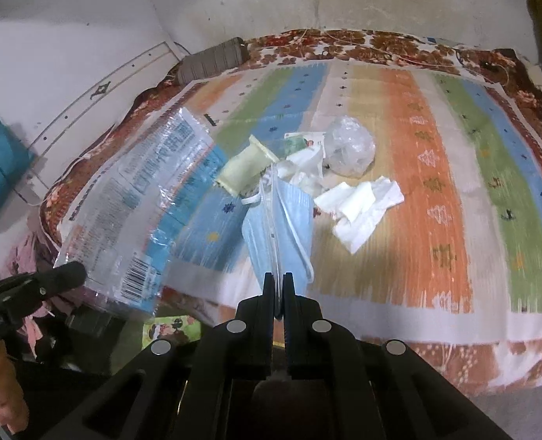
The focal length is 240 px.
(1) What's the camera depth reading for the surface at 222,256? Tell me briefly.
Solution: Looks like 0.341 m.
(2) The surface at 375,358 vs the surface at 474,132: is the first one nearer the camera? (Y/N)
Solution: Y
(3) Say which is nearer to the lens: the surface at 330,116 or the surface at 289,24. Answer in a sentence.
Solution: The surface at 330,116 is closest.
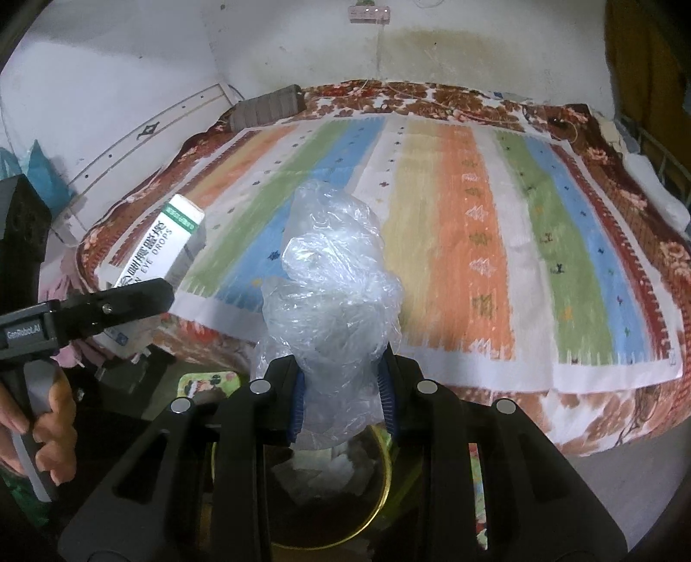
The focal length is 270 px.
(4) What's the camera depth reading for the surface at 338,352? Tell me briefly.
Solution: Looks like 0.095 m.
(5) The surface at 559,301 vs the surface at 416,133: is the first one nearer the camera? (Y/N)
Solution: Y
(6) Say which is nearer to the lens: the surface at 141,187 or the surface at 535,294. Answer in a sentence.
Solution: The surface at 535,294 is closest.
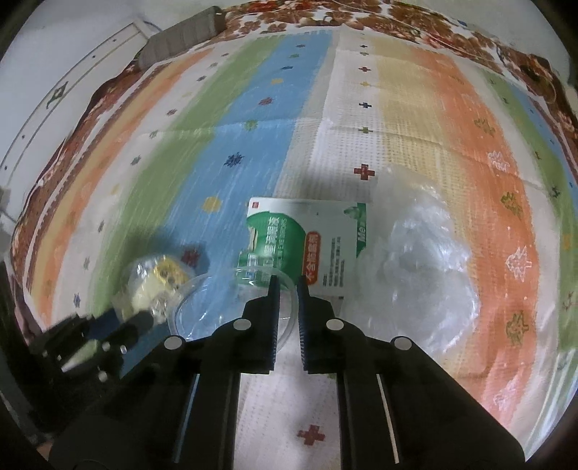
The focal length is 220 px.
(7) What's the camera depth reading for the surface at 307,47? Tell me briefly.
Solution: Looks like 0.351 m.
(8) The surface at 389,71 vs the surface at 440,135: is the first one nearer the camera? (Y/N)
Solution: N
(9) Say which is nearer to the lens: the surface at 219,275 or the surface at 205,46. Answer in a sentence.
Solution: The surface at 219,275 is closest.
